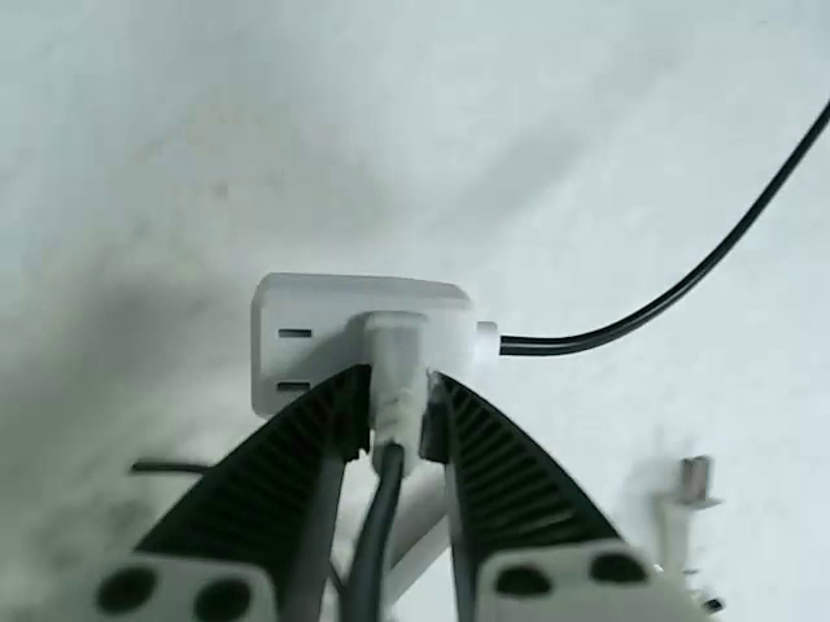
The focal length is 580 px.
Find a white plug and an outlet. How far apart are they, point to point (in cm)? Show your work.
White plug: at (392, 340), depth ≈ 13.5 cm
Outlet: at (306, 332), depth ≈ 14.4 cm
Offset across the image ≈ 2.2 cm
Depth offset = 14.4 - 13.5 = 0.9 cm
Straight-line distance = √(offset across the image² + depth offset²) = √(2.2² + 0.9²) = 2.4 cm
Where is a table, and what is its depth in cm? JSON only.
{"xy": [195, 128], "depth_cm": 20.0}
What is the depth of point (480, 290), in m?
0.21
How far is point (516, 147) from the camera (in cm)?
22.1
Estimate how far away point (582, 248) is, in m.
0.22
